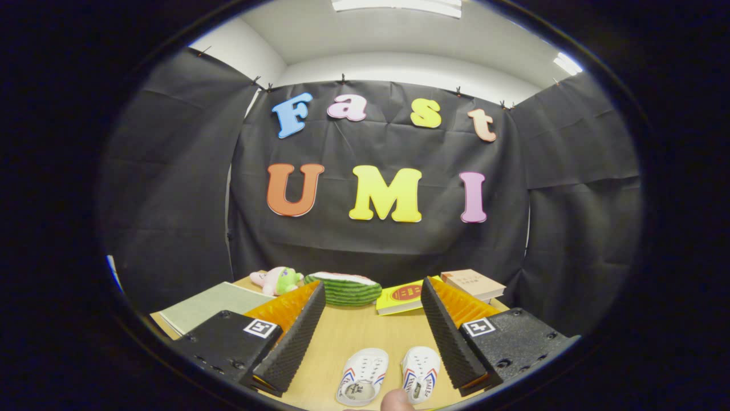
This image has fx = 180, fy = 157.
Q1. Please report the distance between the lens and the plush toy at (x=278, y=281).
A1. About 23.0 inches

Q2. Depth reading at the yellow book at (x=401, y=297)?
A2. About 22.9 inches

Q3. Depth of the wooden table at (x=353, y=333) from the viewer?
A3. About 16.6 inches

Q4. Which is the far one, the point at (x=340, y=140) or the point at (x=353, y=278)?
A4. The point at (x=340, y=140)

Q5. What's the distance from my viewpoint to the watermelon-slice toy at (x=344, y=287)?
A5. About 22.5 inches

Q6. Given 20 inches, is the point at (x=372, y=224) nearer the camera than that?
A6. No

